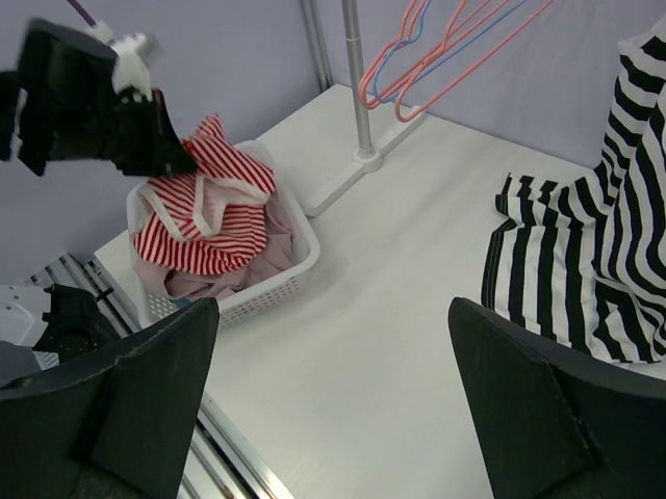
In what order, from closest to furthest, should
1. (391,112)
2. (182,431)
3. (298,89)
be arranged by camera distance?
(182,431) → (391,112) → (298,89)

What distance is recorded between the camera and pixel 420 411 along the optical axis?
50.5cm

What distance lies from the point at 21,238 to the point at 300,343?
22.63 inches

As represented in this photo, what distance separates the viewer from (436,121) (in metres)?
0.877

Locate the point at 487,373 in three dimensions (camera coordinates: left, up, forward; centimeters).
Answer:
(-4.2, -3.4, 11.3)

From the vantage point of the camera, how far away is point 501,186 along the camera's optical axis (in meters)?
0.721

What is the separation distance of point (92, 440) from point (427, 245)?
625mm

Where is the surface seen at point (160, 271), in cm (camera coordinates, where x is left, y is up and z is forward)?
(24.3, -2.5, 55.9)

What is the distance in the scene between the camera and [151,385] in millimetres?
97

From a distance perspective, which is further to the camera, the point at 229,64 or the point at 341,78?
the point at 341,78

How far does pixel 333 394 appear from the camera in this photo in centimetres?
53.9

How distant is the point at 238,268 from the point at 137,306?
14.7 cm

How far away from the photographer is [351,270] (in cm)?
66.3

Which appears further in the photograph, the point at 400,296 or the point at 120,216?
the point at 120,216

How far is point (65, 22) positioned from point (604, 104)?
857mm

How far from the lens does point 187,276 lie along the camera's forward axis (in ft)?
1.865

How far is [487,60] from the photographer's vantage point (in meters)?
0.719
